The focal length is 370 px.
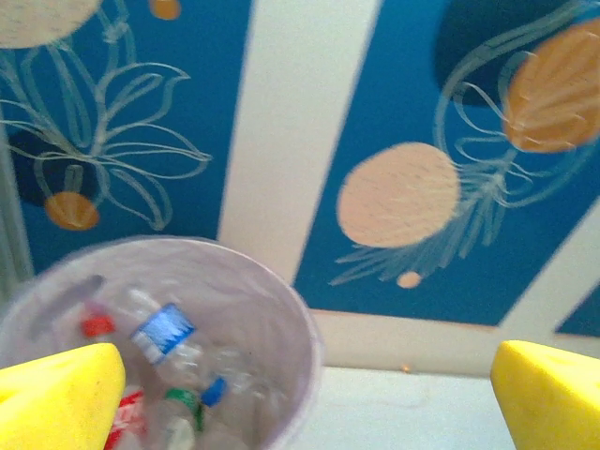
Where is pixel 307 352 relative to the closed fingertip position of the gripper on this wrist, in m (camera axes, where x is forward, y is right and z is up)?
(0.257, 0.006, -0.088)

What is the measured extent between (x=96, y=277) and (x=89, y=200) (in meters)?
0.132

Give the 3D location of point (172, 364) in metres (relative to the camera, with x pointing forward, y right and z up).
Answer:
(0.381, -0.133, -0.145)

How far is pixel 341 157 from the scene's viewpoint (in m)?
0.467

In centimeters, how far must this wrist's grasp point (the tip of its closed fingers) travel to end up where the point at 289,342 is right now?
31.4

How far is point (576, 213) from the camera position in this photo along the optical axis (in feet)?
1.820

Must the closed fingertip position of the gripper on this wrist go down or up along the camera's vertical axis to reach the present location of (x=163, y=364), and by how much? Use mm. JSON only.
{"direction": "down", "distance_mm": 109}

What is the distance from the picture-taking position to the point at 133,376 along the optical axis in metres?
0.401

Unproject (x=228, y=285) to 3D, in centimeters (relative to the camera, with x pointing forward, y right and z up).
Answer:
(44.2, -8.7, -7.3)

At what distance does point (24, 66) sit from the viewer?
1.234 feet

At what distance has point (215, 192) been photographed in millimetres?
479

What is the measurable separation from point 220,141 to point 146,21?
0.141 metres

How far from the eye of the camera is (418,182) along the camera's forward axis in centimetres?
49.9

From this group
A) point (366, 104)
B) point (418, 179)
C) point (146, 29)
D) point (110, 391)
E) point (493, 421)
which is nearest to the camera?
point (110, 391)

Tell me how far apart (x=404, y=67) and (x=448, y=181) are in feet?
0.561

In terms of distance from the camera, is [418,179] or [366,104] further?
[418,179]

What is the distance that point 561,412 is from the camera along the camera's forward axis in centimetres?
7.0

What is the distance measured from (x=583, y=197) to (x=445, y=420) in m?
0.435

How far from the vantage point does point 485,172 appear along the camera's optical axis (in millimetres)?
499

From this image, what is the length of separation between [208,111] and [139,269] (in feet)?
0.648

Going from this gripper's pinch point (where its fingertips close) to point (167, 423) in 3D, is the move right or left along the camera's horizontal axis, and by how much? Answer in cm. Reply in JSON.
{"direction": "left", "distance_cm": 13.0}

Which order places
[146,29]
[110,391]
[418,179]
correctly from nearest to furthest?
[110,391] < [146,29] < [418,179]

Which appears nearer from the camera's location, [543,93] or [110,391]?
[110,391]

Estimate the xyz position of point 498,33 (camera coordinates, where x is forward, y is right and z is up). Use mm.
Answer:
(400, 217, 210)

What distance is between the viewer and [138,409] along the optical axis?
0.367m

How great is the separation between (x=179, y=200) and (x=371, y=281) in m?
0.321

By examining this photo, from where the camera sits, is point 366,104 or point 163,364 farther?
point 366,104
